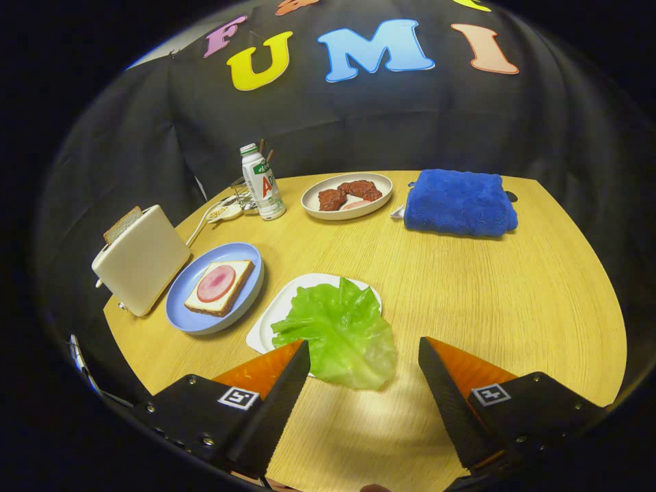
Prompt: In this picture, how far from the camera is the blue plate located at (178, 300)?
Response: 33.0 centimetres.

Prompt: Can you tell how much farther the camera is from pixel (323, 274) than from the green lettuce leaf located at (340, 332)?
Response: 10.0 centimetres.

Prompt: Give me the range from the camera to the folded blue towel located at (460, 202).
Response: 30.8 centimetres.

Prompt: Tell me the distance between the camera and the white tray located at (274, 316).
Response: 27.5 centimetres.

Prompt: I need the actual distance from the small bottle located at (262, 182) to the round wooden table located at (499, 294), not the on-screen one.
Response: 50.0 centimetres.

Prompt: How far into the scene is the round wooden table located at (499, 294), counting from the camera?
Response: 21.0 centimetres.

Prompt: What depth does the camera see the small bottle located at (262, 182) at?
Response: 47.0 centimetres.

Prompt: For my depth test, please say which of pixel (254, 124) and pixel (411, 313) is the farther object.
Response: Pixel (254, 124).

